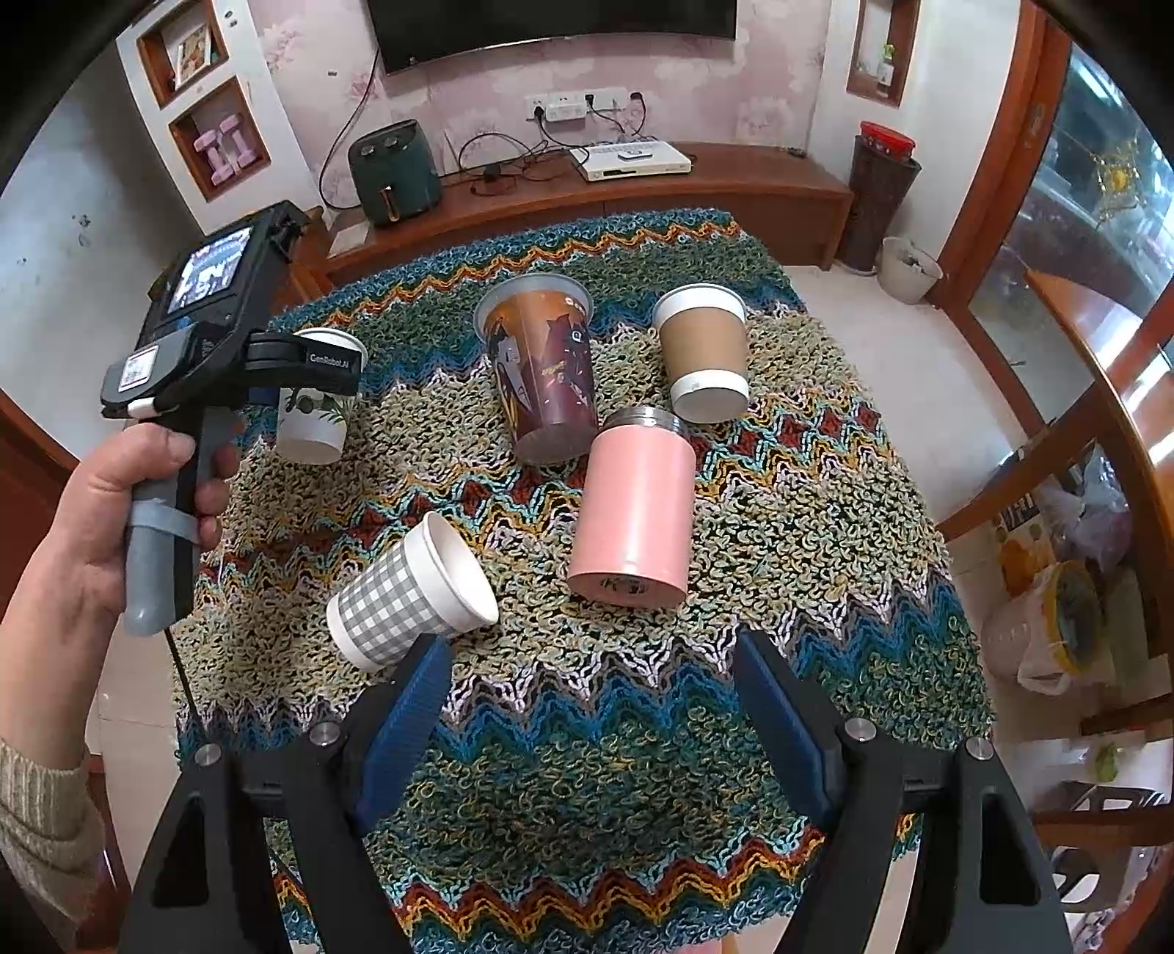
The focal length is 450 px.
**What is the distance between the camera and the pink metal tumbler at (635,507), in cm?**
Roughly 22.9 centimeters from the viewpoint.

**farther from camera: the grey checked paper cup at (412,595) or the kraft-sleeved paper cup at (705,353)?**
The kraft-sleeved paper cup is deeper.

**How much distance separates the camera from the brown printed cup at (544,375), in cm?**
26.5 centimeters or so.

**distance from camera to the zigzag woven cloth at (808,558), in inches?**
It's roughly 10.8 inches from the lens.

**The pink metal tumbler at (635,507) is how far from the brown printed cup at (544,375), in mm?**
Straight line: 103 millimeters.

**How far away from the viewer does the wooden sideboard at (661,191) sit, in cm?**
103.9 centimeters.

